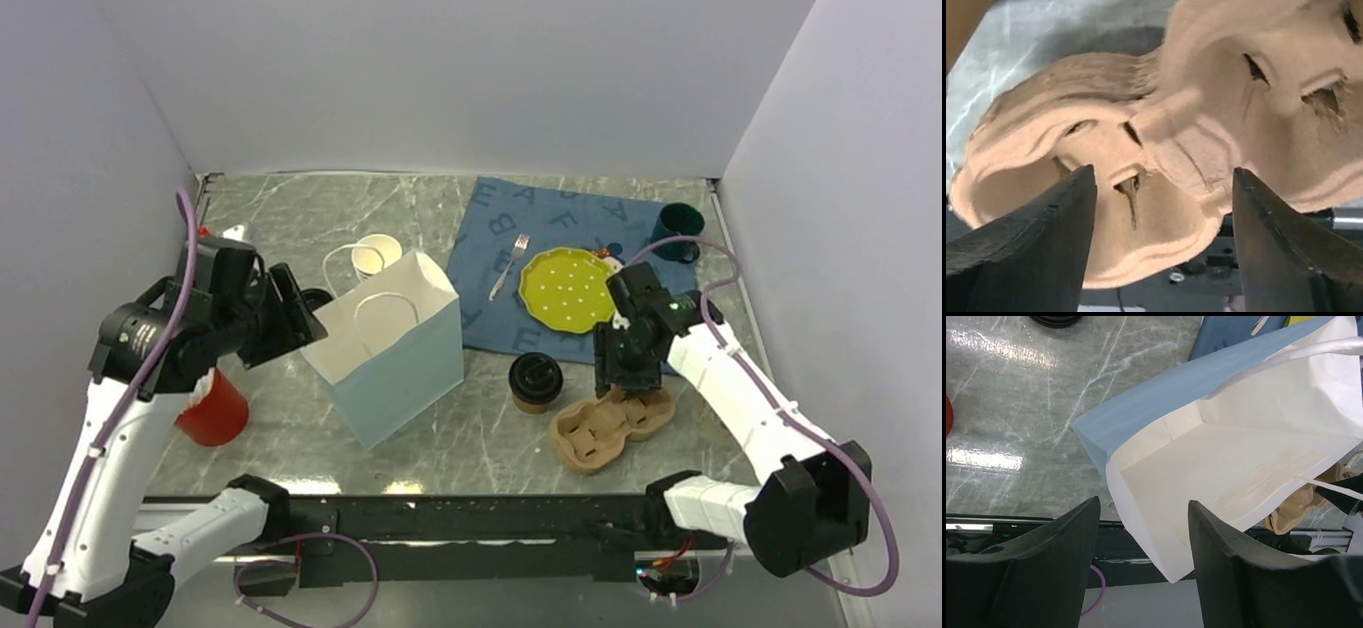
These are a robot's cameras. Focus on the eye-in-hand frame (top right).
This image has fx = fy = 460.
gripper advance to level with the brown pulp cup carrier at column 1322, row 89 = 6.4 cm
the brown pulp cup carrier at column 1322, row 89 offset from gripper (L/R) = 7.0 cm right
